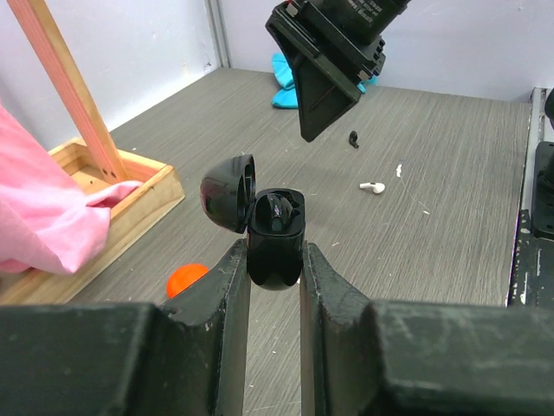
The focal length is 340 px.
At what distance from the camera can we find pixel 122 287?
378mm

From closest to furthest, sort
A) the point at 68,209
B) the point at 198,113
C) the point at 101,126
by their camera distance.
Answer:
the point at 68,209 < the point at 101,126 < the point at 198,113

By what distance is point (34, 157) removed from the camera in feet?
1.391

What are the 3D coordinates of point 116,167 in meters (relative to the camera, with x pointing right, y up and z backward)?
(-0.231, 0.061, -0.484)

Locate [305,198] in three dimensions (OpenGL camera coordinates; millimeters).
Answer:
(39, 15, -461)

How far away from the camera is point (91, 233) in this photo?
0.353 metres

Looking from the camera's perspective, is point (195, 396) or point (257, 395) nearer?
point (195, 396)

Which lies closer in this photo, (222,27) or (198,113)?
(198,113)

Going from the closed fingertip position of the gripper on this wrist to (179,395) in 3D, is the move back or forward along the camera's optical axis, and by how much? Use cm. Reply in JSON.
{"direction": "back", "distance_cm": 9.6}

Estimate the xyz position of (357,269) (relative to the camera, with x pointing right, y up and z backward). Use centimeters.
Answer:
(8.6, -6.4, -36.4)

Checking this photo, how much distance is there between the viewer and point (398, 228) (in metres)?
0.403

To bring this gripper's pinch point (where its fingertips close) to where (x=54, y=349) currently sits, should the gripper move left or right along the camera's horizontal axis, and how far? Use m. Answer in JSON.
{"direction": "left", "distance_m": 0.019}

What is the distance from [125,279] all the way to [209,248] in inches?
3.95

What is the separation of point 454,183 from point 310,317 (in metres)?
0.434

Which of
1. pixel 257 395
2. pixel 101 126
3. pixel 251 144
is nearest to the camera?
pixel 257 395

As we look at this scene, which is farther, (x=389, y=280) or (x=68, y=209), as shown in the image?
(x=68, y=209)

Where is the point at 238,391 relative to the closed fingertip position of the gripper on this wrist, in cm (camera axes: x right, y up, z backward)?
(-1.0, -4.1, 4.2)

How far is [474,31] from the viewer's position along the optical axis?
24.22 inches

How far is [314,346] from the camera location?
0.269 ft

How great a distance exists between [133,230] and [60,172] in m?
0.147

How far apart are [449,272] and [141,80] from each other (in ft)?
2.310

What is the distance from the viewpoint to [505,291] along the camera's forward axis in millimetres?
327

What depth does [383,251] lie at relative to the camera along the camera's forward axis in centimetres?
37.9

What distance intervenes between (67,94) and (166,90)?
39.7cm

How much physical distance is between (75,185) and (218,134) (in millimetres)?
249

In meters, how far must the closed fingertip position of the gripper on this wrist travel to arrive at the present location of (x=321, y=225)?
0.276

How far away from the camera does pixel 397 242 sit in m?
0.388
